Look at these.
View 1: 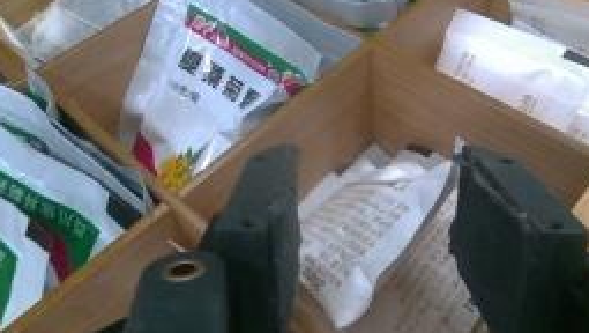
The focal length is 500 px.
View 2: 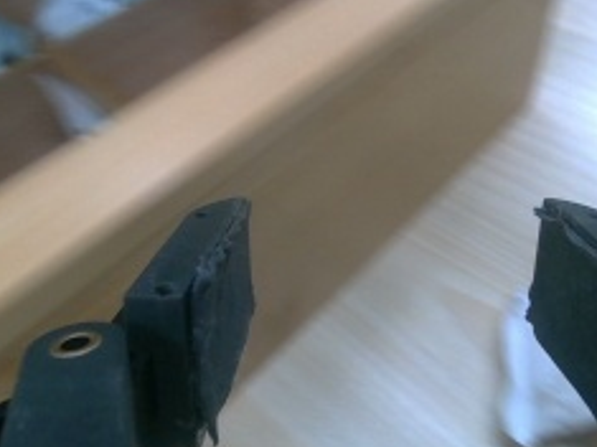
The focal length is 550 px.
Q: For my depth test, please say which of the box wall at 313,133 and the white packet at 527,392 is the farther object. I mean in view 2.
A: Looking at the box wall at 313,133 and the white packet at 527,392, the one further back is the white packet.
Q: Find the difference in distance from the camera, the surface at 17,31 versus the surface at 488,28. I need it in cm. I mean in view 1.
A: The surface at 17,31 is farther from the camera than the surface at 488,28 by 4.6 centimeters.
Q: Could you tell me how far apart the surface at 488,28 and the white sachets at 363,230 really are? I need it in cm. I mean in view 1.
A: The real-world distance between the surface at 488,28 and the white sachets at 363,230 is approximately 8.7 centimeters.
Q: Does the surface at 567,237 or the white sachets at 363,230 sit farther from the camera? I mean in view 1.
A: Of the surface at 567,237 and the white sachets at 363,230, the one farther from the camera is the white sachets at 363,230.
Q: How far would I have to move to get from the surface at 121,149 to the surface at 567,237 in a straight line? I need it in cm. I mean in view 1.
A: The vector from the surface at 121,149 to the surface at 567,237 has a length of 10.0 centimeters.
